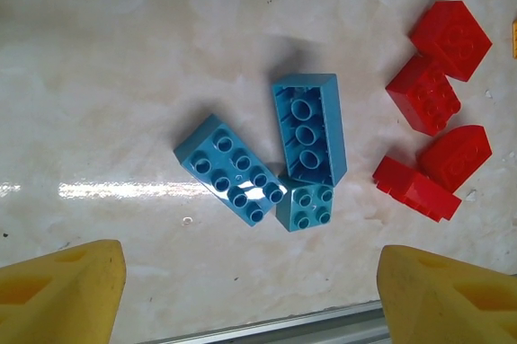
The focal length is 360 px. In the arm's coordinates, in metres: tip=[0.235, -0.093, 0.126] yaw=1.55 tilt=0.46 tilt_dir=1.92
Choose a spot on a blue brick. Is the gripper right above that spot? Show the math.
Blue brick: pixel (212, 154)
Spot straight below the gripper: (163, 137)
Error right in the picture ≈ 0.021 m
Error up in the picture ≈ -0.007 m
Picture right, in the arm's axes = (cos(yaw), sin(yaw)) = (cos(1.55), sin(1.55)) = (0.021, 1.000)
Picture up, in the arm's axes = (-sin(yaw), cos(yaw)) = (-1.000, 0.021)
Move = error right · picture right + error up · picture up = 0.021 · (0.021, 1.000) + (-0.007) · (-1.000, 0.021) = (0.007, 0.021) m
Target = tip + move = (0.235, -0.093) + (0.007, 0.021) = (0.242, -0.072) m
Distance to move = √(0.007² + 0.021²) = 0.022 m
Lined up (within 0.02 m)? 0.022 ≥ 0.02, so no
